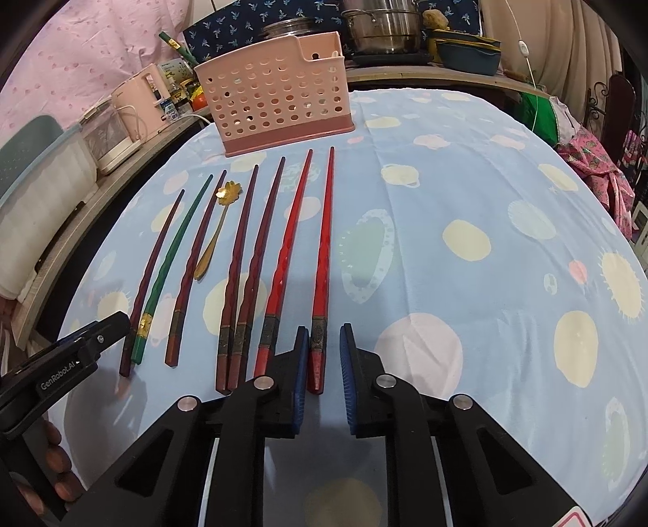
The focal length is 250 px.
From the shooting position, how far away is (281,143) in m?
0.293

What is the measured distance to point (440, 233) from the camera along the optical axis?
0.498ft

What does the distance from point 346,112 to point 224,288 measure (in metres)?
0.263

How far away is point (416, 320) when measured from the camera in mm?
121

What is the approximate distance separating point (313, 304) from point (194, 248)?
0.125 meters

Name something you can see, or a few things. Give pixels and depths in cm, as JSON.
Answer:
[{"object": "pink holed basket", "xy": [280, 93], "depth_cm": 24.5}]

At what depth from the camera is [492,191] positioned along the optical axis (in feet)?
0.550

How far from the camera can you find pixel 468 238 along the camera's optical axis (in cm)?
14.4

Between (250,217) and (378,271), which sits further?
(250,217)

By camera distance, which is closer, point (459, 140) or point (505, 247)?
point (505, 247)

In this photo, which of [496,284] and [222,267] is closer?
[496,284]

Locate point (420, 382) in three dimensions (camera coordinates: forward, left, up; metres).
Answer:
(0.102, -0.043, -0.051)

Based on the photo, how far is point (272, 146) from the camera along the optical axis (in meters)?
0.295

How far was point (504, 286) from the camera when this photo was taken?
119 millimetres

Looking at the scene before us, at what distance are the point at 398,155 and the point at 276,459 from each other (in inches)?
10.15

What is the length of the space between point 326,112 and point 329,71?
56 mm

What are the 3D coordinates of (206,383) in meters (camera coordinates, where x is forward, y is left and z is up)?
(0.121, 0.068, -0.063)

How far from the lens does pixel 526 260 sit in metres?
0.125
